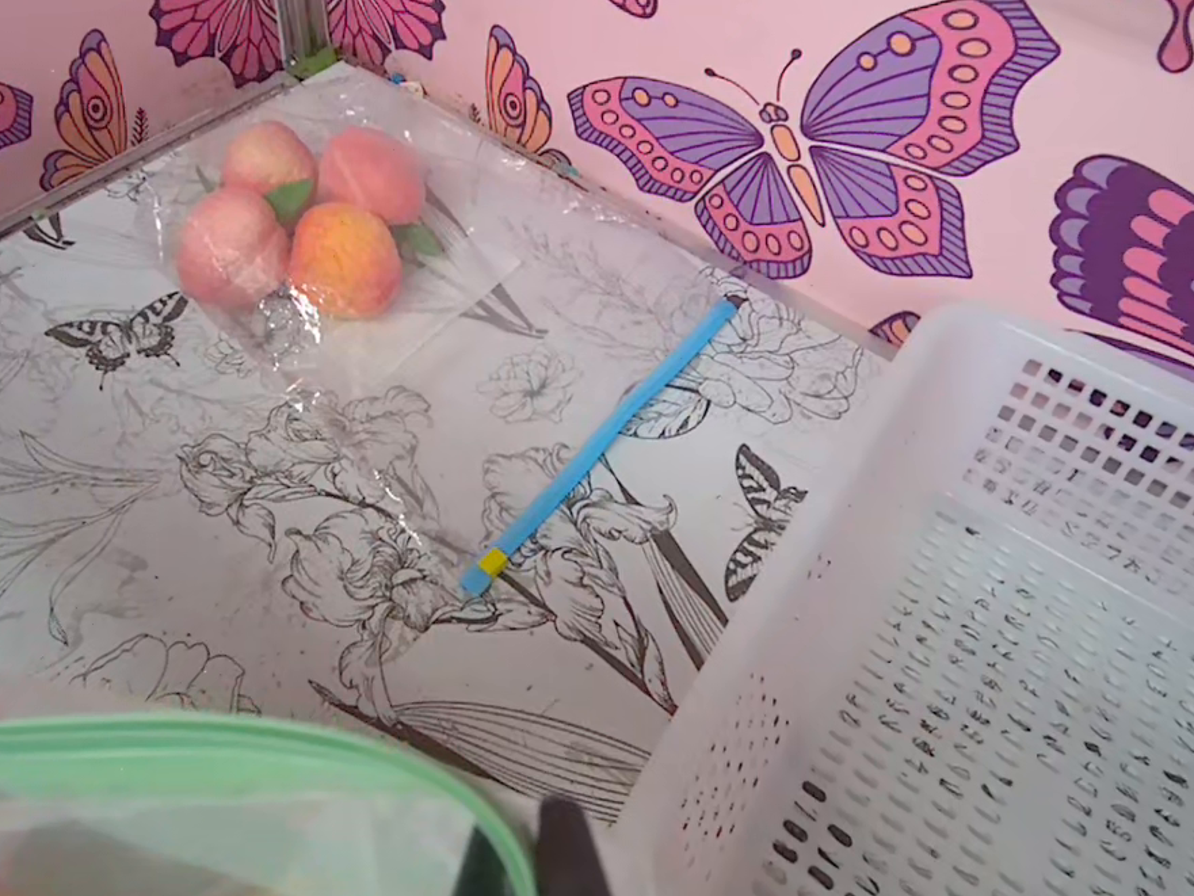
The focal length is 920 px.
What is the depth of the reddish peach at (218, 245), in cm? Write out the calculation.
Actual size ≈ 6.3 cm
Endpoints: (182, 238), (287, 259)
Size in pixels = √((287 − 182)² + (259 − 238)²) = 107 px
Distance = focal length × actual size / size in pixels = 920 × 6.3 / 107 = 54.2 cm
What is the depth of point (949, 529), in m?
0.50
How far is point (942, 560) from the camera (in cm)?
48.5
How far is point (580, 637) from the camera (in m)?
0.45
